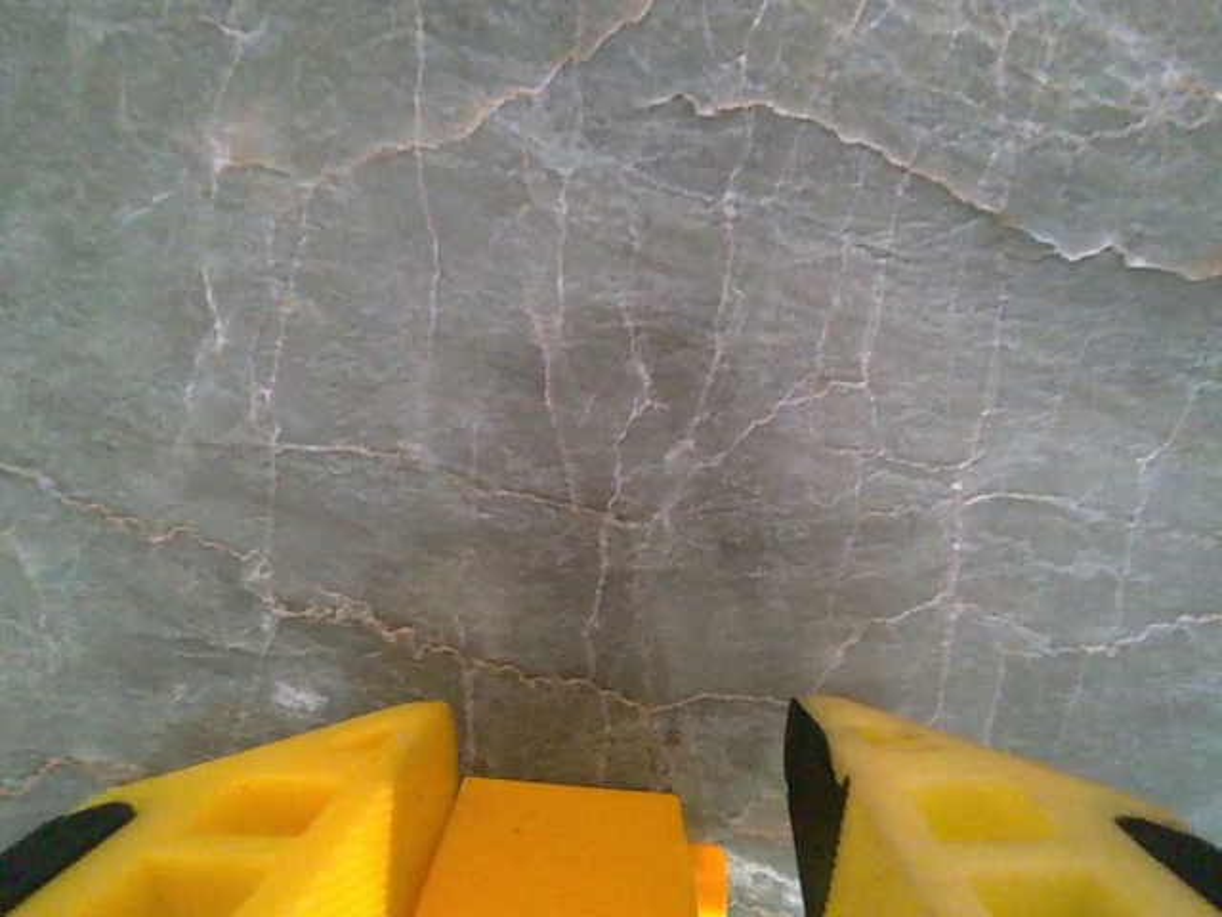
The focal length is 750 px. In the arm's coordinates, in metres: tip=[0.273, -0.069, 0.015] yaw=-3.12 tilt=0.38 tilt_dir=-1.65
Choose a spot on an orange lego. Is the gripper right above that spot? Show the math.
Orange lego: pixel (554, 851)
Going straight down, the gripper lands at: (610, 719)
Gap right in the picture ~ -0.006 m
Gap up in the picture ~ -0.007 m
Picture right, in the arm's axes = (cos(yaw), sin(yaw)) = (cos(-3.12), sin(-3.12)) = (-1.000, -0.022)
Picture up, in the arm's axes = (-sin(yaw), cos(yaw)) = (0.022, -1.000)
Move = gap right * picture right + gap up * picture up = -0.006 * (-1.000, -0.022) + (-0.007) * (0.022, -1.000) = (0.006, 0.007) m
Target = tip + move = (0.273, -0.069) + (0.006, 0.007) = (0.279, -0.062) m
Distance to move = sqrt(0.006**2 + 0.007**2) = 0.009 m
Lined up (within 0.02 m)? 0.009 < 0.02, so yes
